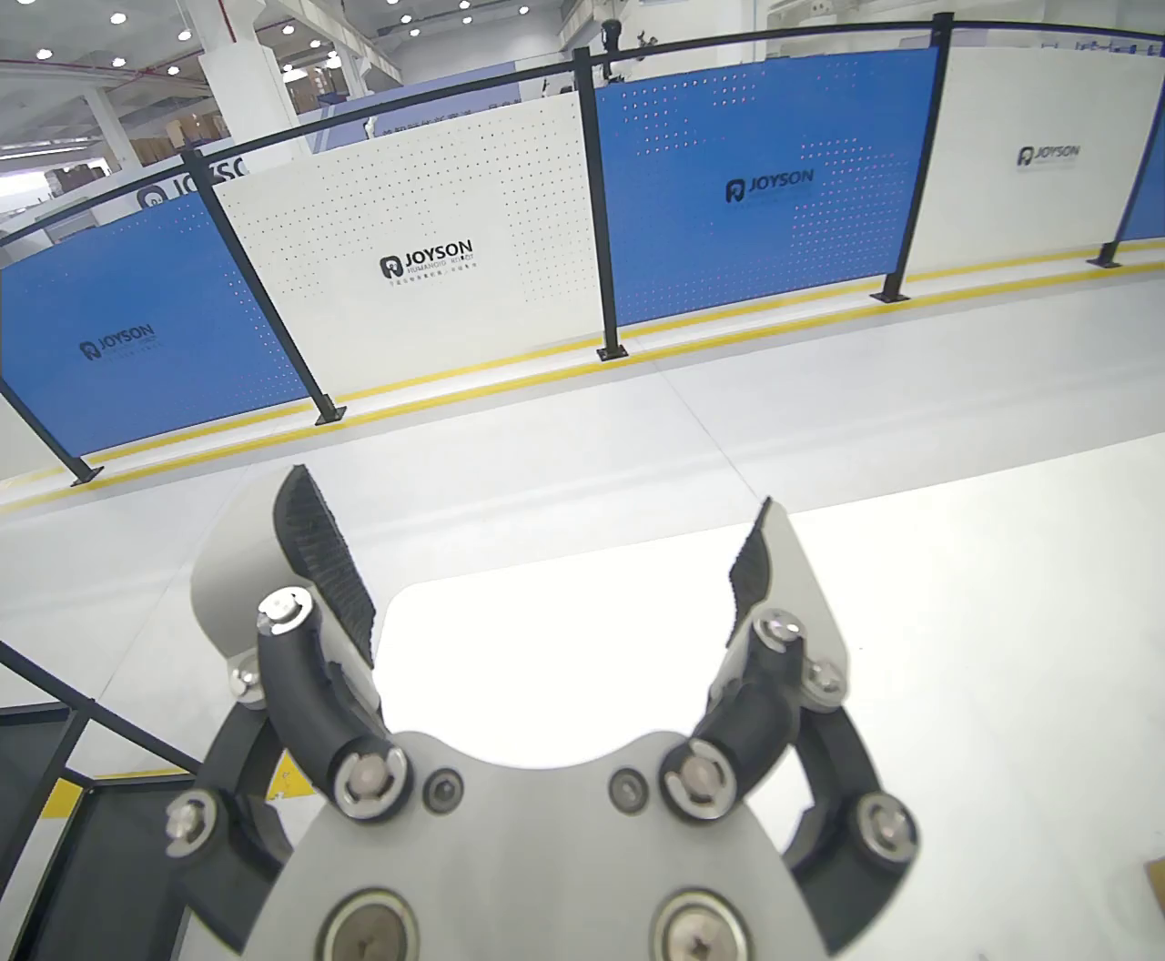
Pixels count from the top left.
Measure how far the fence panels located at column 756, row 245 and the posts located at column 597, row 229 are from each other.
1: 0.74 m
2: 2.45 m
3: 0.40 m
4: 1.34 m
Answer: 1
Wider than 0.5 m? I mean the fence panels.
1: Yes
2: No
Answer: 1
